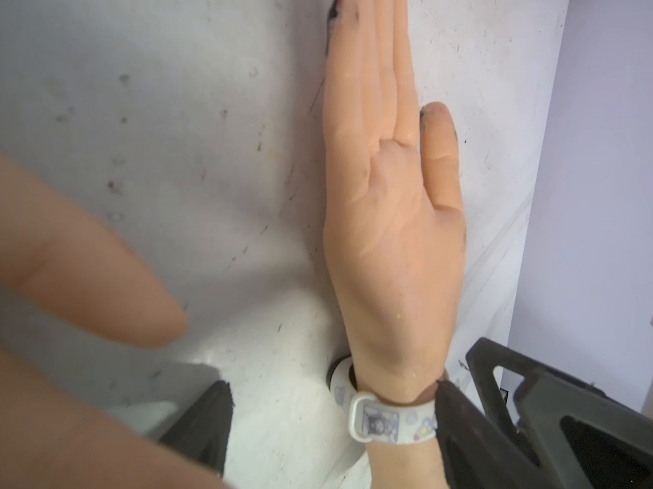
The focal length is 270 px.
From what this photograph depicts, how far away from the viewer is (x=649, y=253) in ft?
1.315

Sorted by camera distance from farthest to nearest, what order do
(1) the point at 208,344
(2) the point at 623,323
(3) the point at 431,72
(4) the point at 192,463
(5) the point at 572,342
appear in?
(5) the point at 572,342, (2) the point at 623,323, (3) the point at 431,72, (1) the point at 208,344, (4) the point at 192,463

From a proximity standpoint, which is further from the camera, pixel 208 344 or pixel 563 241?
pixel 563 241

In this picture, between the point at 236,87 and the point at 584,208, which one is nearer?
the point at 236,87

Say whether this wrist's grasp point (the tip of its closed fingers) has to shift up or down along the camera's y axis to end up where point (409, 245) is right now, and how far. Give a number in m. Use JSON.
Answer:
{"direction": "up", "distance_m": 0.049}

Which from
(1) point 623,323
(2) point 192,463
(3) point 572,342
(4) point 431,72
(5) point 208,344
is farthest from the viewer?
(3) point 572,342

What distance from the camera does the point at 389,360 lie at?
107mm

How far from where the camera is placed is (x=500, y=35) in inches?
9.23

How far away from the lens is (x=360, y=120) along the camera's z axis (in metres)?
0.085

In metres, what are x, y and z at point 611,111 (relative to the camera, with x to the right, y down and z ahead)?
(0.470, -0.205, 0.432)

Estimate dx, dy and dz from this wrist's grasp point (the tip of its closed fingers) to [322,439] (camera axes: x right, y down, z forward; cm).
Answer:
(-0.6, 4.7, 5.1)

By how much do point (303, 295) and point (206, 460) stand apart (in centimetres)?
5.9

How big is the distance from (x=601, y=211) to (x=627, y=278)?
0.105 m

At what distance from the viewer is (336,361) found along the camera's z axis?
0.145 m

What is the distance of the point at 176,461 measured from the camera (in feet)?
0.212

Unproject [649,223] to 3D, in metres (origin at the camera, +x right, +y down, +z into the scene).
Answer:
(0.496, -0.030, 0.401)

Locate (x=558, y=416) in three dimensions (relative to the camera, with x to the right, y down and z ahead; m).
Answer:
(0.091, 0.063, 0.104)

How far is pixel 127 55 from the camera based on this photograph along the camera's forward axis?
6.6 centimetres

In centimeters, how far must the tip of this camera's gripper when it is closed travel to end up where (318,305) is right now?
4.0

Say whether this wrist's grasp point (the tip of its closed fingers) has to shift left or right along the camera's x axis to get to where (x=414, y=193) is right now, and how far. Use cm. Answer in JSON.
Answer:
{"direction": "right", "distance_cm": 3.2}

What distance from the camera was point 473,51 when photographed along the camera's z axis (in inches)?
7.90

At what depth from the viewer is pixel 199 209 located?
0.276ft

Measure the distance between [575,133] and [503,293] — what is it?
312 mm

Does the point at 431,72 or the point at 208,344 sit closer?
the point at 208,344

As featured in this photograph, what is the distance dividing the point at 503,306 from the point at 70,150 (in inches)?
19.40

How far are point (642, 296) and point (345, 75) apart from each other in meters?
0.594

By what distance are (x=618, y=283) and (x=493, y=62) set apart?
1.421ft
